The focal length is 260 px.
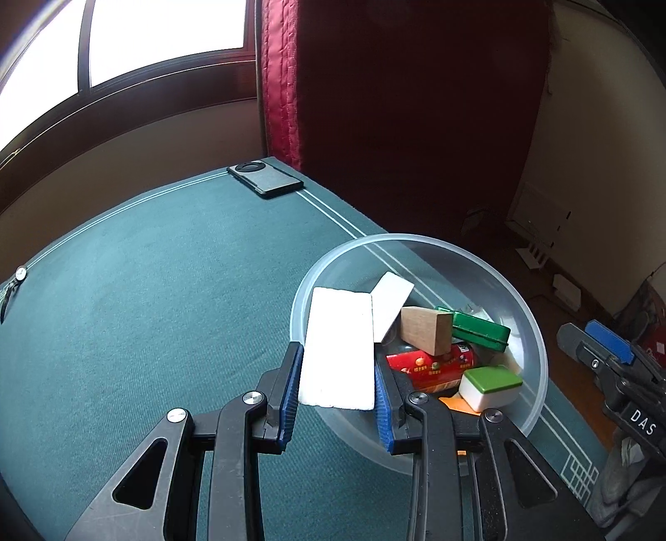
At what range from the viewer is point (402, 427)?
0.227 ft

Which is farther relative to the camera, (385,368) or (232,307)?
(232,307)

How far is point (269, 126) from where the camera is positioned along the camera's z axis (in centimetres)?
48.4

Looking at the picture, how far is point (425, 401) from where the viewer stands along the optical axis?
76 mm

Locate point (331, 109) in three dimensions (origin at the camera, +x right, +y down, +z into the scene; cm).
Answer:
(-0.5, -31.5, 39.2)

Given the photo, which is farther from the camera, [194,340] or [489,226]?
[489,226]

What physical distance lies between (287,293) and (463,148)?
2.674 ft

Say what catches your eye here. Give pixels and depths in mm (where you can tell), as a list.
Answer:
- red can [433,366]: 157 mm
- wooden block [429,331]: 160 mm
- white rectangular block [339,350]: 104 mm
- green tabletop [167,312]: 204 mm
- clear plastic bowl [535,333]
- green tin [483,331]: 157 mm

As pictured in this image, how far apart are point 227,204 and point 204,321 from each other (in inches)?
8.31

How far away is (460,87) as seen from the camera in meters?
0.521

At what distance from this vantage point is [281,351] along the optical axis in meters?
0.194

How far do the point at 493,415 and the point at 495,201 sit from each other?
148.2 centimetres

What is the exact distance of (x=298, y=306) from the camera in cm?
18.4

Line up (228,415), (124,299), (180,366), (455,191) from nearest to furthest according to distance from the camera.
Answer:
(228,415) < (180,366) < (124,299) < (455,191)

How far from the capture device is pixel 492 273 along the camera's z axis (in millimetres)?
236

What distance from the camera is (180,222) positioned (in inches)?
12.10

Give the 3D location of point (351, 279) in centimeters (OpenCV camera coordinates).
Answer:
(1.8, -0.2, 25.0)

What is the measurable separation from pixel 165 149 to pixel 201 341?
0.537 meters
